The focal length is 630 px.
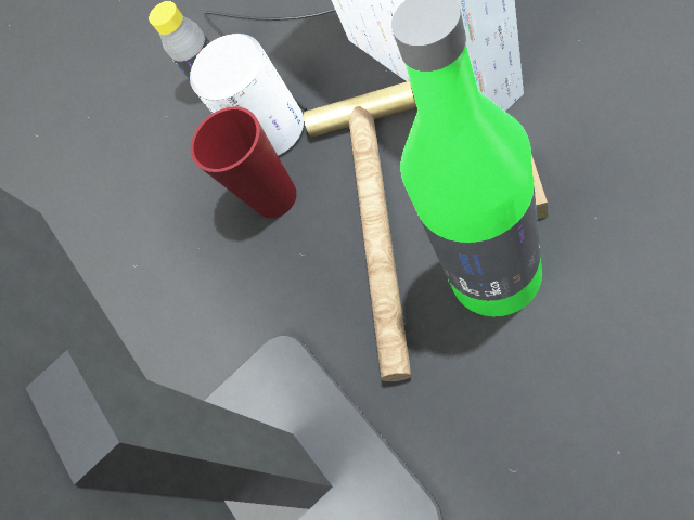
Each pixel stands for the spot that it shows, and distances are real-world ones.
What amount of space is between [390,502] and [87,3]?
0.76 metres

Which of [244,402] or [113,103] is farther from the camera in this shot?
[113,103]

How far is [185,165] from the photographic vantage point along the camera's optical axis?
68.7 cm

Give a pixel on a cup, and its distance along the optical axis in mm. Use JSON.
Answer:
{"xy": [254, 170], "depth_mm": 541}

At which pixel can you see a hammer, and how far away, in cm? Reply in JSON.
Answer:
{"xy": [373, 212], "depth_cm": 56.0}

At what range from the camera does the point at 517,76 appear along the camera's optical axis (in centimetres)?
56.2

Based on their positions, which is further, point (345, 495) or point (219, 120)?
point (219, 120)

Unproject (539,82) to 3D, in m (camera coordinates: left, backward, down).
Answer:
(-0.181, -0.589, -0.167)

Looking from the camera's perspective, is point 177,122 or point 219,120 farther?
point 177,122

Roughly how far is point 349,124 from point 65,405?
414 mm

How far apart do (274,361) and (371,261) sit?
0.12 meters

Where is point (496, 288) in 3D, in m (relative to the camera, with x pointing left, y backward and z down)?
(-0.109, -0.458, 0.021)

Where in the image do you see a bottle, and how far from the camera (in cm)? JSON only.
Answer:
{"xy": [466, 167], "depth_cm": 33.1}

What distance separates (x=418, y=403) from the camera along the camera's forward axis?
50.8 cm

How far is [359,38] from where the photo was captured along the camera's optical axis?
65.1 cm

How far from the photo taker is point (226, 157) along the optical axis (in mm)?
587

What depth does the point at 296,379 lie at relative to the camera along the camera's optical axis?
53.8 centimetres

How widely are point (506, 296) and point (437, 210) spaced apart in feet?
0.48

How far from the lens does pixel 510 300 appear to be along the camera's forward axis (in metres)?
0.49

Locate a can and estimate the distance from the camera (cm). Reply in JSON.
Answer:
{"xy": [247, 86], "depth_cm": 55.8}

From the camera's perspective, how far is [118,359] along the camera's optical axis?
16.10 inches
